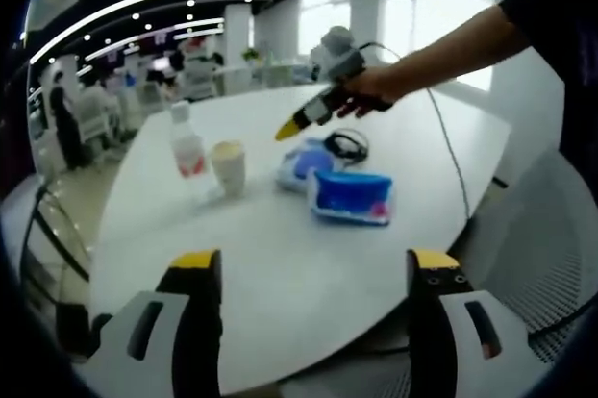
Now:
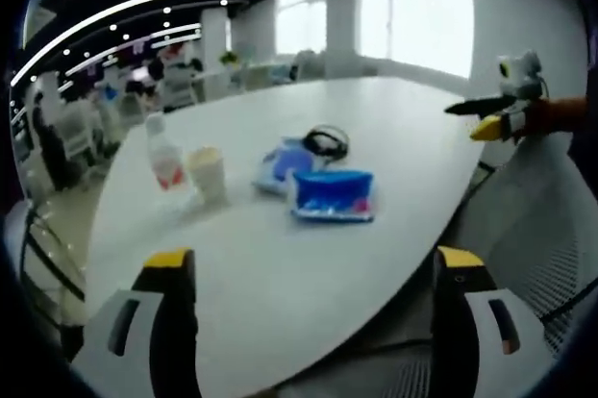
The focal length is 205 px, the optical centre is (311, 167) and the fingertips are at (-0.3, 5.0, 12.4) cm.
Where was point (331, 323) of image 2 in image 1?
[339, 323]
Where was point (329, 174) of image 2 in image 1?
[350, 176]
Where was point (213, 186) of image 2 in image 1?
[235, 179]
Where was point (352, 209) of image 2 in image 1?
[370, 211]
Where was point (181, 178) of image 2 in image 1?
[202, 168]
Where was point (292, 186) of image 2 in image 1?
[313, 185]
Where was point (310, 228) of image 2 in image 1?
[328, 227]
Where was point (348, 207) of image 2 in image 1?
[366, 209]
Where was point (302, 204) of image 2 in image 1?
[322, 203]
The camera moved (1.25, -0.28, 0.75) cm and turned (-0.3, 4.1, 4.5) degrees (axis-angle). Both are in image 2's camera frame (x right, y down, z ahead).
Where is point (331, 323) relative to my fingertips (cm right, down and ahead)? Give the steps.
Same point in image 1: (339, 323)
Lens distortion: too large to triangulate
Estimated depth ≈ 17.0 cm
Right of the camera ≈ 2.1 cm
Down from the camera ≈ 16.5 cm
Offset = (right, down, depth) − fingertips = (2.1, 16.5, 17.0) − (-0.3, 5.0, 12.4) = (2.4, 11.5, 4.6) cm
Is that point where the fingertips would close? no
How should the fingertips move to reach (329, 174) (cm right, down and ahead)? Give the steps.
Same point in image 1: (350, 176)
Lens distortion: small
Without the rotation = (350, 176) rotated by (0.3, -4.1, -4.5) degrees = (336, 172)
Shift in x = 336 − 329 = 7 px, too small to triangulate
Estimated depth ≈ 32.9 cm
Right of the camera = (x − centre x) × depth ÷ focal length = (329 − 311) × 32.9 ÷ 205 = 2.9 cm
Down from the camera = (y − centre y) × depth ÷ focal length = (174 − 167) × 32.9 ÷ 205 = 1.1 cm
Offset = (right, down, depth) − fingertips = (2.9, 1.1, 32.9) − (-0.3, 5.0, 12.4) = (3.2, -3.9, 20.5) cm
Is that point where the fingertips would close? no
